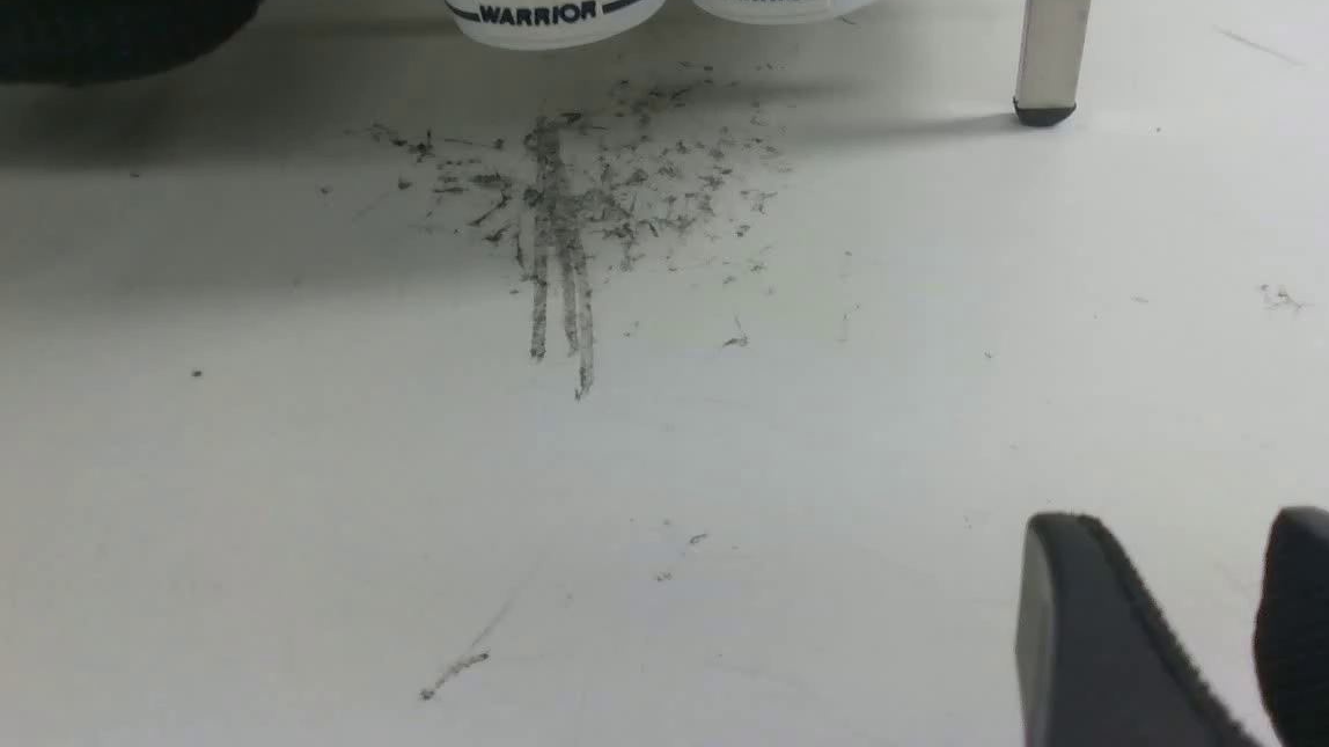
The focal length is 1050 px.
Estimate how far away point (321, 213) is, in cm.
37.0
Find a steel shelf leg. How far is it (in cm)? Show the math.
Location: (1054, 19)
Edges: (1024, 15), (1087, 22)
Apparent span = √((1087 − 1024)² + (22 − 15)²) = 63 px
Real span ≈ 2.1 cm
Distance from the camera = focal length × real span ÷ apparent span = 1050 × 2.1 ÷ 63 = 35.0 cm
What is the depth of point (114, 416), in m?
0.30
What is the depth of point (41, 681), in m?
0.24
